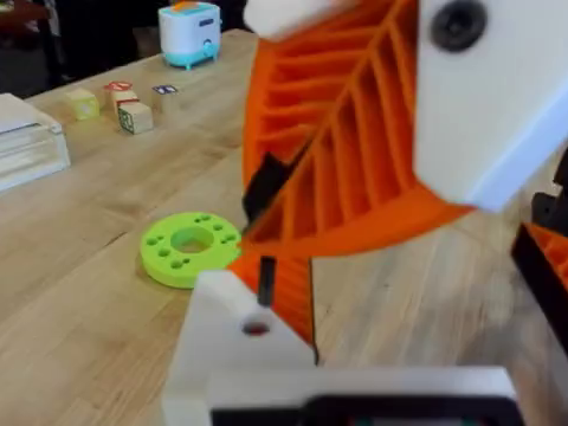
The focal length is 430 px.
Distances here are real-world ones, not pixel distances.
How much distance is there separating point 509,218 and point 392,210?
0.469m

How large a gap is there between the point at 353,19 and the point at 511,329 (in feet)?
1.113

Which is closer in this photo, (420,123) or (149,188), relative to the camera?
(420,123)

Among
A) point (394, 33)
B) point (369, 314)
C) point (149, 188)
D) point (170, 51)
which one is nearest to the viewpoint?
point (394, 33)

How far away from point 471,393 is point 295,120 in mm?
99

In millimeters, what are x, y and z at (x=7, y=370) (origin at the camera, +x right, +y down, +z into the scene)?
(-187, 108, 306)

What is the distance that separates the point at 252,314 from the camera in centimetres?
12.1

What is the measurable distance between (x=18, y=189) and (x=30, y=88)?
2.705 meters

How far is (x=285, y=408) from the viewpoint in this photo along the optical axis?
3.35 inches

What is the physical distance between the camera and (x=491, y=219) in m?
0.502

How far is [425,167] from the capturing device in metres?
0.099

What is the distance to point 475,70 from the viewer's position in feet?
0.300

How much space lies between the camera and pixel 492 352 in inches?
13.62

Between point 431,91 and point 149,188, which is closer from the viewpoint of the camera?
point 431,91

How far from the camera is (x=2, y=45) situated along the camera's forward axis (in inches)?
122.12

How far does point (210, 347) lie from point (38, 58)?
11.961 feet

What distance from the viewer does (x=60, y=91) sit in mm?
675

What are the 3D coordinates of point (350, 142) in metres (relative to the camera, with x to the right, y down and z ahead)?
(0.019, -0.020, 0.122)

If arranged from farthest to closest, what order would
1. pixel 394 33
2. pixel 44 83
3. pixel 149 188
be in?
pixel 44 83
pixel 149 188
pixel 394 33

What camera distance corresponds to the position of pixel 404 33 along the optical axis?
0.110 metres

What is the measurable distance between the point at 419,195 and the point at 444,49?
0.034m

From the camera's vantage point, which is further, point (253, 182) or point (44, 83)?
point (44, 83)

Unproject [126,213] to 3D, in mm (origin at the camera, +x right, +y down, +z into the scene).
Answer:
(-160, 1, 453)
